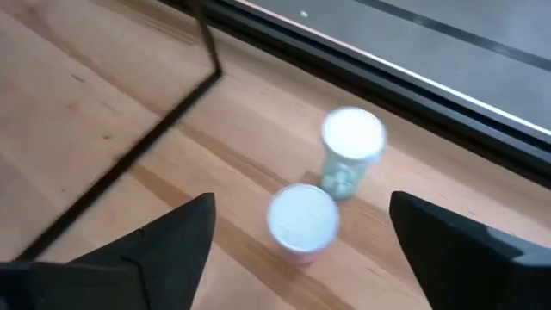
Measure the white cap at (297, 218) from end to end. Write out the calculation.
Physical size ≈ 2.7 cm
Endpoints: (267, 218), (337, 218)
Size in the image = 337 − 267 = 70 px
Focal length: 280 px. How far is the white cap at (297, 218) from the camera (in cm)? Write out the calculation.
Distance from the camera = focal length × physical size / size in the image = 280 × 2.7 / 70 = 10.8 cm
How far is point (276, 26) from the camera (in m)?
0.219
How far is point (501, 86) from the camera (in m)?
0.200
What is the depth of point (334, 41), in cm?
20.5
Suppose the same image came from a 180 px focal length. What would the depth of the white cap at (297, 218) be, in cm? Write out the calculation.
Distance from the camera = focal length × physical size / size in the image = 180 × 2.7 / 70 = 6.9 cm
